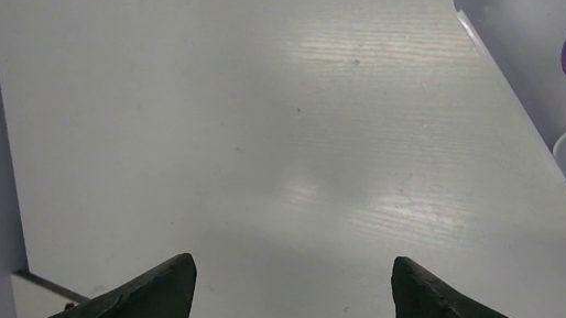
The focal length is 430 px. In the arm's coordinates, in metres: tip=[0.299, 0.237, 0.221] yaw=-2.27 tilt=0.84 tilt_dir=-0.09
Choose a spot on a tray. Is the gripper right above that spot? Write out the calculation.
Tray: at (530, 15)
Spot straight below the gripper: (450, 186)
Gap right in the picture ≈ 0.043 m
Gap up in the picture ≈ 0.109 m
Picture right, in the arm's axes = (cos(yaw), sin(yaw)) = (cos(-2.27), sin(-2.27)) = (-0.644, -0.765)
Picture up, in the arm's axes = (-sin(yaw), cos(yaw)) = (0.765, -0.644)
Move = gap right × picture right + gap up × picture up = 0.043 × (-0.644, -0.765) + 0.109 × (0.765, -0.644) = (0.056, -0.103) m
New position = tip + move = (0.299, 0.237) + (0.056, -0.103) = (0.355, 0.134) m
Length of the move = √(0.056² + (-0.103)²) = 0.117 m
Lined up (within 0.02 m)? 0.117 ≥ 0.02, so no
